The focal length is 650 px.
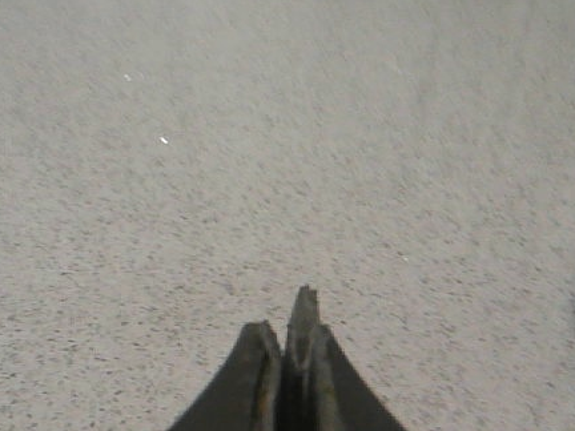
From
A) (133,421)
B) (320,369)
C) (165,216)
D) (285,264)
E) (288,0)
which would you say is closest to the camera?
(320,369)

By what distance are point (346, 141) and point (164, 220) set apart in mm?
153

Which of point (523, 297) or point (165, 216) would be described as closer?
point (523, 297)

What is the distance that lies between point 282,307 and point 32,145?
24.6 centimetres

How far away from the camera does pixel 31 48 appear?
60.4 centimetres

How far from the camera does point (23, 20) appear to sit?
0.652 metres

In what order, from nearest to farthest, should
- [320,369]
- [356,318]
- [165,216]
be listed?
[320,369] → [356,318] → [165,216]

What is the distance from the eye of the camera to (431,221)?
0.414 meters

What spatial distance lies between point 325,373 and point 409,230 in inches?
12.36

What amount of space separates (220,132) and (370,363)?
0.238 meters

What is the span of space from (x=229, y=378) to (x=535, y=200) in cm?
37.6

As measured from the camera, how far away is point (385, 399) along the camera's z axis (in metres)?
0.311

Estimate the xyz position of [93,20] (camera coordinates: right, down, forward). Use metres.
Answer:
(-0.191, -0.192, 0.652)

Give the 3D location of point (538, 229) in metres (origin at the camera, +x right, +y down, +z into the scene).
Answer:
(0.157, 0.009, 0.407)

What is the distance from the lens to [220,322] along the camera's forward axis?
0.349m

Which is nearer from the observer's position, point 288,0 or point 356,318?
point 356,318

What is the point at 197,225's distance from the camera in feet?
1.351

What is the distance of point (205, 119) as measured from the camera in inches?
20.11

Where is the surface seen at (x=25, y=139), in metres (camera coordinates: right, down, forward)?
(-0.194, -0.057, 0.489)

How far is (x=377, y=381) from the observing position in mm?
319

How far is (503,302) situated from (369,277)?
0.245 ft

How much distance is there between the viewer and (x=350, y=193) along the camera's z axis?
437mm

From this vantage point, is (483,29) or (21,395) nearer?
(21,395)
